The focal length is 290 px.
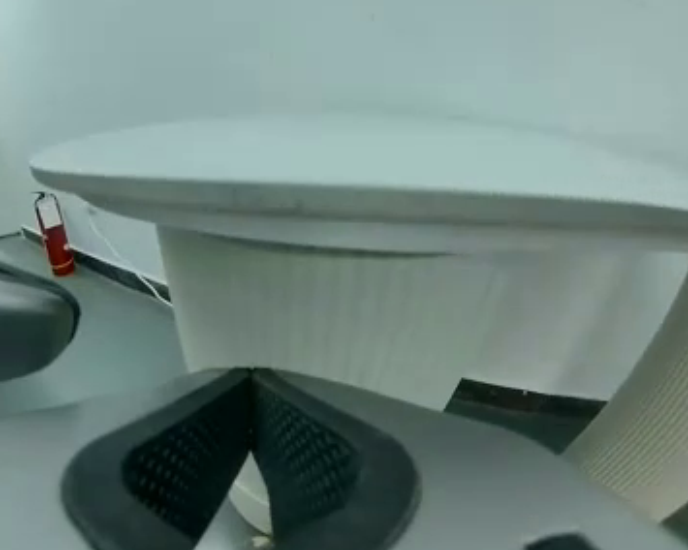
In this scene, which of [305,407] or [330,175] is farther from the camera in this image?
[305,407]

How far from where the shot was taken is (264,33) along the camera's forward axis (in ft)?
1.717

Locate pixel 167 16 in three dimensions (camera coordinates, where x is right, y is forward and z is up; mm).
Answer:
(-444, 518, 719)

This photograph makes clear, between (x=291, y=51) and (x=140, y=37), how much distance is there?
52.6cm

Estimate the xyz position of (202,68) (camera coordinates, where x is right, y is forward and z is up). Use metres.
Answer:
(-0.345, 0.587, 0.543)

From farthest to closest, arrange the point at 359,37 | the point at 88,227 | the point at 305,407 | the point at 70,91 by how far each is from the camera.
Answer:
the point at 88,227
the point at 70,91
the point at 359,37
the point at 305,407

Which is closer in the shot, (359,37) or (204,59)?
(359,37)

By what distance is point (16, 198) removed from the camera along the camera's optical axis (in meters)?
1.220

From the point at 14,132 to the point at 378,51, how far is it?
2136mm

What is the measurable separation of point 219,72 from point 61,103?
926 mm

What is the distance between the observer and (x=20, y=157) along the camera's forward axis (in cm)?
100.1

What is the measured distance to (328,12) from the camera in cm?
48.2

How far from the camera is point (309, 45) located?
526 millimetres

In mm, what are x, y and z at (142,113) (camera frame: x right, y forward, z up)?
(-617, 687, 513)

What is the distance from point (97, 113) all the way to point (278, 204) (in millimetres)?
1230

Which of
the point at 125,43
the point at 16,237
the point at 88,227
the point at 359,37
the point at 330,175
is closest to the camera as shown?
the point at 330,175

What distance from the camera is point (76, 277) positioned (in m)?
1.098

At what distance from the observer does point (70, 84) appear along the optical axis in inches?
26.72

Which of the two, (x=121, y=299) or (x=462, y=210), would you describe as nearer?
(x=462, y=210)

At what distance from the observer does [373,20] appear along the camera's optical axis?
47.9cm

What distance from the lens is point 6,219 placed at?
128.0cm

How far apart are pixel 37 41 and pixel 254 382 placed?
1787 millimetres

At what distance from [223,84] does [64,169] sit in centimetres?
72.2
